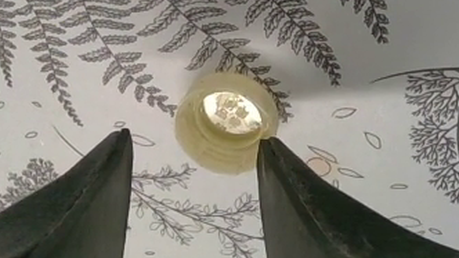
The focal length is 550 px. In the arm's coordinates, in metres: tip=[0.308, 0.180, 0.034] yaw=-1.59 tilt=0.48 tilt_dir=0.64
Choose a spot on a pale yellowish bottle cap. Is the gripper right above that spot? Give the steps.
Pale yellowish bottle cap: at (227, 113)
Going straight down, the gripper lands at: (216, 106)
Error right in the picture ≈ 0.003 m
Error up in the picture ≈ -0.002 m
Picture right, in the arm's axes = (cos(yaw), sin(yaw)) = (cos(-1.59), sin(-1.59)) = (-0.019, -1.000)
Picture up, in the arm's axes = (-sin(yaw), cos(yaw)) = (1.000, -0.019)
Move = error right × picture right + error up × picture up = 0.003 × (-0.019, -1.000) + (-0.002) × (1.000, -0.019) = (-0.002, -0.003) m
Target = tip + move = (0.308, 0.180) + (-0.002, -0.003) = (0.306, 0.177) m
Length of the move = √((-0.002)² + (-0.003)²) = 0.004 m
Lined up (within 0.02 m)? 0.004 < 0.02, so yes
